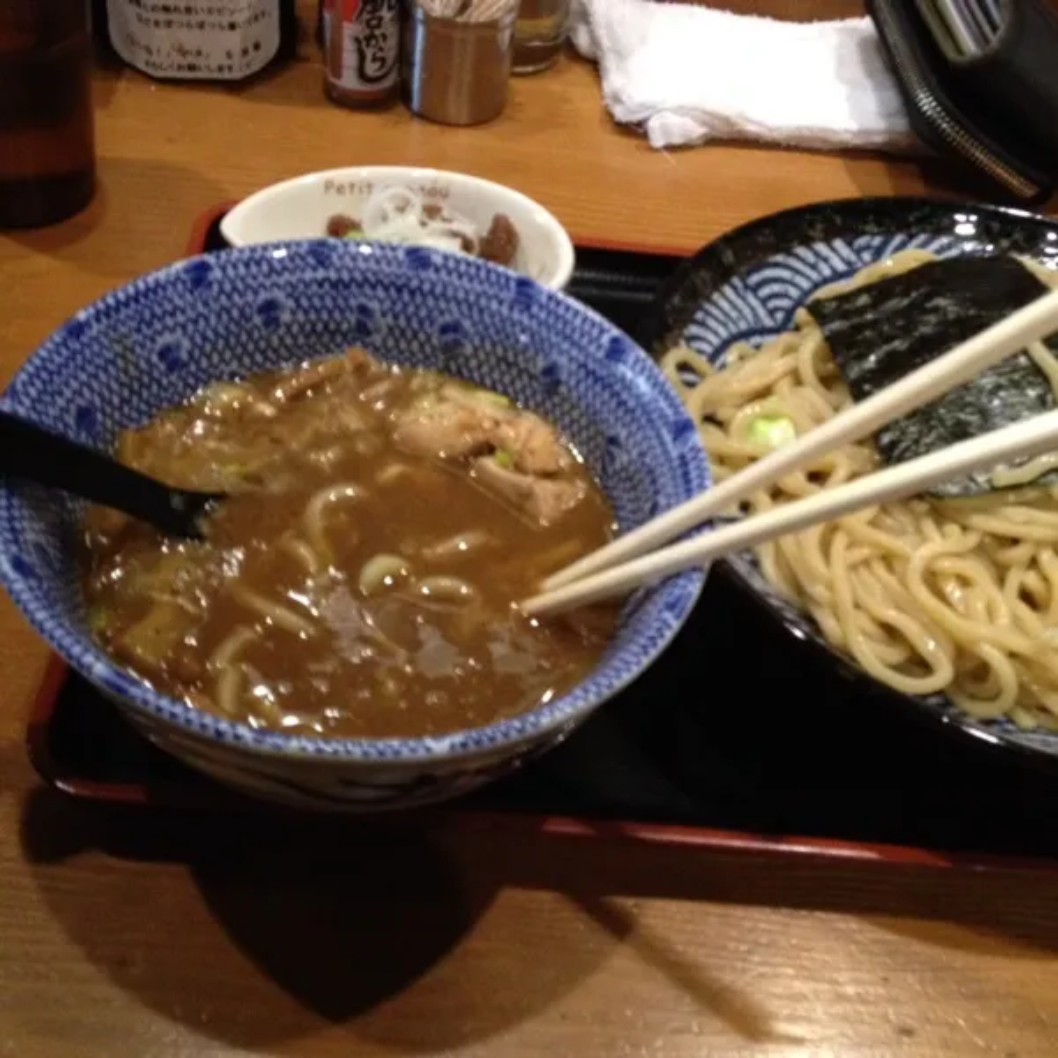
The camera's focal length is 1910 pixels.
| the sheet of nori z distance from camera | 53.2 cm |
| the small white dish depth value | 56.0 cm |
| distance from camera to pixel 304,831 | 43.0 cm |
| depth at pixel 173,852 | 42.7 cm |
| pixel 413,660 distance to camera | 41.4 cm |
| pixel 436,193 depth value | 56.1 cm |
